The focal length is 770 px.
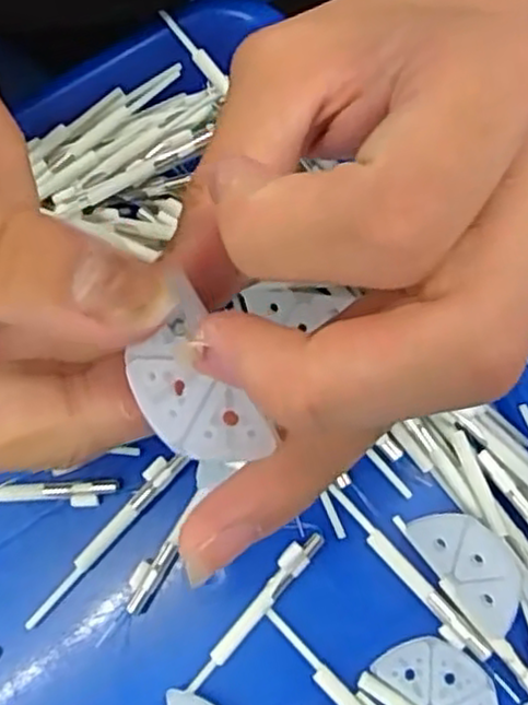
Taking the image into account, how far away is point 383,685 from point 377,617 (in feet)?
0.062

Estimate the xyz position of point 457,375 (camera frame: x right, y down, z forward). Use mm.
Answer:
(30, 3, 118)

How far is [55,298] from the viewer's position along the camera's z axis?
131 millimetres

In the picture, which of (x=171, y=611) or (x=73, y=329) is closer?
(x=73, y=329)

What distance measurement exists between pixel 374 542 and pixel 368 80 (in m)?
0.145

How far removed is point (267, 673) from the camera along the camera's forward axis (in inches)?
9.25

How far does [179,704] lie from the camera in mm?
231

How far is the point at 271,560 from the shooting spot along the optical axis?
240 millimetres

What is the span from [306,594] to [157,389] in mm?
120

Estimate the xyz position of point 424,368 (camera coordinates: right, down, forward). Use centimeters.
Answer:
(2.5, 0.2, 11.8)

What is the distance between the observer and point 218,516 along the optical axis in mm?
143

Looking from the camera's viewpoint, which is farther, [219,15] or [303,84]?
[219,15]

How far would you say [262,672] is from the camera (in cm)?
23.5

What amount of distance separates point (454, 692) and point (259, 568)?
6.6 cm

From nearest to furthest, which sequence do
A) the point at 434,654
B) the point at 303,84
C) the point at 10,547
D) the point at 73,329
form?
1. the point at 73,329
2. the point at 303,84
3. the point at 434,654
4. the point at 10,547

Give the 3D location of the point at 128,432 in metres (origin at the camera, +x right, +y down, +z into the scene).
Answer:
(-0.026, 0.015, 0.153)

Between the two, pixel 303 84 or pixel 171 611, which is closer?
pixel 303 84

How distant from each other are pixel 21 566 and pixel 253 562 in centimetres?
7.4

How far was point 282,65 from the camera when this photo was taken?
16.2 centimetres

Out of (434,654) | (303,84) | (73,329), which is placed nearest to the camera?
(73,329)

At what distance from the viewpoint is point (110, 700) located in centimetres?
23.8

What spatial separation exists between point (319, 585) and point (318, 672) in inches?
0.96

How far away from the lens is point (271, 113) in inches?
6.30
